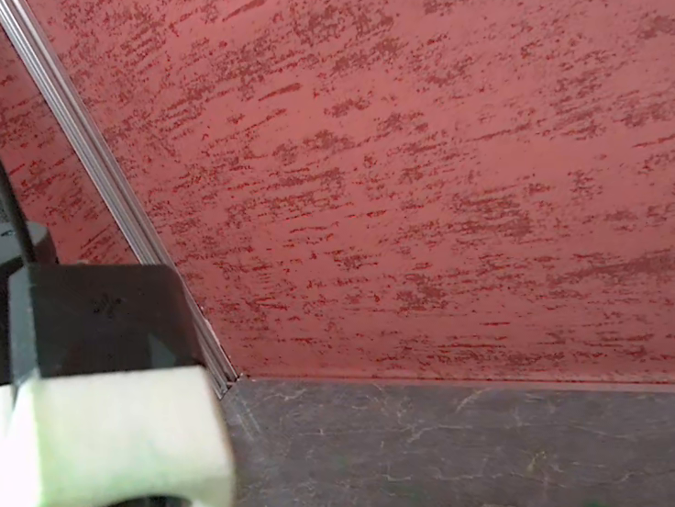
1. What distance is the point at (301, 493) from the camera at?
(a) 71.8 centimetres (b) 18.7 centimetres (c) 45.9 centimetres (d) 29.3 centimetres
a
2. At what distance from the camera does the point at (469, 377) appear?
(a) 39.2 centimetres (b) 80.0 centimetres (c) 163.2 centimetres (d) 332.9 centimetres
b
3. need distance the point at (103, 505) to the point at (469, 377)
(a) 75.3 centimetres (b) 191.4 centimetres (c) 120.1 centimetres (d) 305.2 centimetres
a
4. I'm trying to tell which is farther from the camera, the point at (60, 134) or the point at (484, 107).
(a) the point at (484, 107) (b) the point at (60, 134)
b
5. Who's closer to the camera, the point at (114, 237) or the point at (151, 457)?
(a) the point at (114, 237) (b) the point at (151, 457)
b
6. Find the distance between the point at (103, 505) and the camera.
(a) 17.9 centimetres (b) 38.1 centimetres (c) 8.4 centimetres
c
